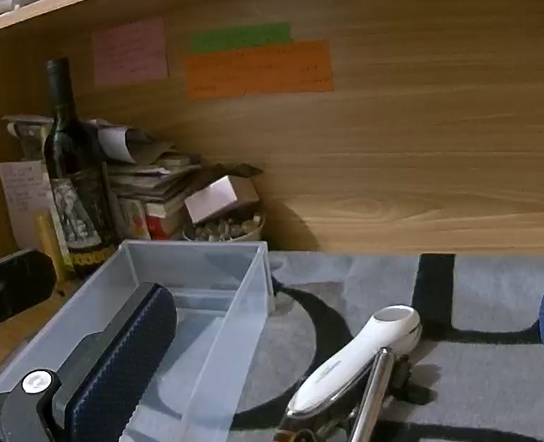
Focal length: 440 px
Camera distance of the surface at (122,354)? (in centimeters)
I'd estimate 9.1 cm.
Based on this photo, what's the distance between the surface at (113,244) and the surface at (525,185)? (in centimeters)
My estimate is 51.5 cm.
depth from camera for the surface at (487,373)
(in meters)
0.312 m, roughly.
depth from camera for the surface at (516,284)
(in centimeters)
Roughly 39.5 cm.
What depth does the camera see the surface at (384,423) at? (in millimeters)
293 mm.
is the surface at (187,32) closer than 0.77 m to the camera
Yes.
